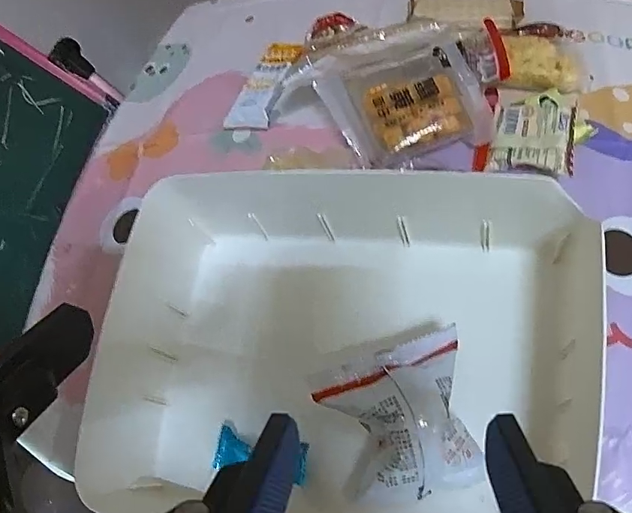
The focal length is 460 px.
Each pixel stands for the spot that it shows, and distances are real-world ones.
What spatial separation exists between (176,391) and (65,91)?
644mm

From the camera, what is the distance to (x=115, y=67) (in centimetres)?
115.1

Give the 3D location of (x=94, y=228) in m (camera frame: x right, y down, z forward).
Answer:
(-0.252, -0.037, 0.477)

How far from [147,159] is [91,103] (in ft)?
1.283

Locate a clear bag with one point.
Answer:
(405, 419)

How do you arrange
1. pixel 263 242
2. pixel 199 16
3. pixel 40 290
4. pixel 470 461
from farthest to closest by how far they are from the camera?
pixel 199 16 → pixel 40 290 → pixel 263 242 → pixel 470 461

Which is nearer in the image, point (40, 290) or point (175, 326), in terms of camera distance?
point (175, 326)

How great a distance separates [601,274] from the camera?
208mm

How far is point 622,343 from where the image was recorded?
0.260 m

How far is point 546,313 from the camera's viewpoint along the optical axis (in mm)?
284

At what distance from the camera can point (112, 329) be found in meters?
0.301

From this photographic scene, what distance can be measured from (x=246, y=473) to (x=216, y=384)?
10.49 inches

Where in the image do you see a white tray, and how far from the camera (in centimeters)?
(578, 314), 24.0 centimeters

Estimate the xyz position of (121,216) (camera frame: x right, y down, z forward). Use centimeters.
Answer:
(-21.2, -4.7, 46.7)

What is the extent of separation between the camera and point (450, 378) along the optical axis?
10.36 inches

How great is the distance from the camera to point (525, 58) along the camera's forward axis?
359mm

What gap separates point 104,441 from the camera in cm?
28.5

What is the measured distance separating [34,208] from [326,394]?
2.164ft

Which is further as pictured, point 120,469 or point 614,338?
point 120,469
